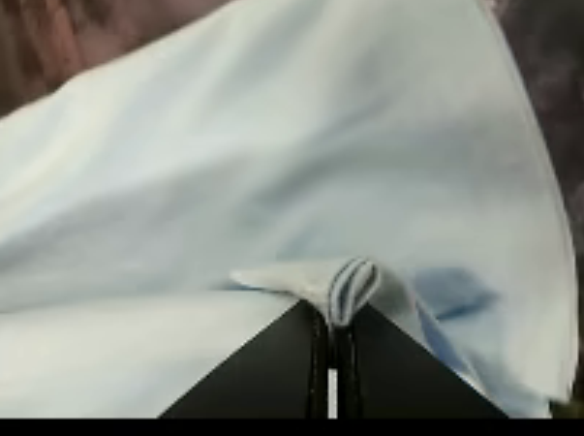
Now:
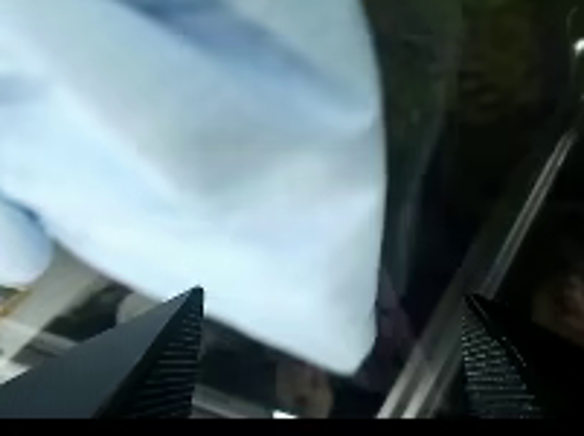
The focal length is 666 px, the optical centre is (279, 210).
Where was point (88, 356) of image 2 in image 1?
on the gripper
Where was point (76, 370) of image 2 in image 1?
on the gripper
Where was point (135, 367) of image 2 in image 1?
on the gripper
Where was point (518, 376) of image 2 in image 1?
on the gripper
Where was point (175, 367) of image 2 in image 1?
on the gripper
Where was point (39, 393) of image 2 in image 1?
on the gripper
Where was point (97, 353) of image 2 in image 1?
on the gripper
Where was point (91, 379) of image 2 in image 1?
on the gripper
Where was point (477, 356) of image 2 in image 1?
on the gripper
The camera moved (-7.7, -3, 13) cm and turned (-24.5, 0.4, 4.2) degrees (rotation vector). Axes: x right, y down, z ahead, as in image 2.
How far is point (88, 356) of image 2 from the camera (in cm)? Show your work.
In image 1: it moves with the camera, so can't triangulate
Estimated depth: about 12.2 cm
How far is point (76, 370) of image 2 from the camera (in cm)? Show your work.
In image 1: it moves with the camera, so can't triangulate
Estimated depth: about 11.5 cm
